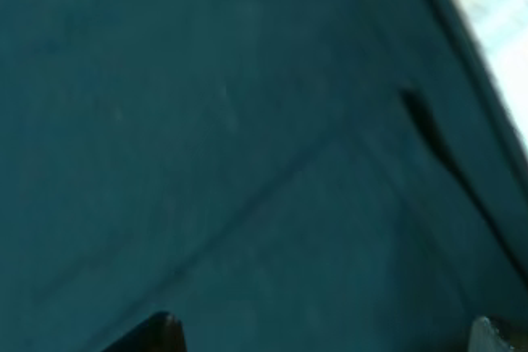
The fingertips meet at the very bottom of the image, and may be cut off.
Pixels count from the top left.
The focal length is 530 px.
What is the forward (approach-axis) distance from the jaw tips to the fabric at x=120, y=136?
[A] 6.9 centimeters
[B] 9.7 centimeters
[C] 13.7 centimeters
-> C
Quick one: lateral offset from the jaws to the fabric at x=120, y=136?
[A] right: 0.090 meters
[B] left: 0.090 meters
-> B
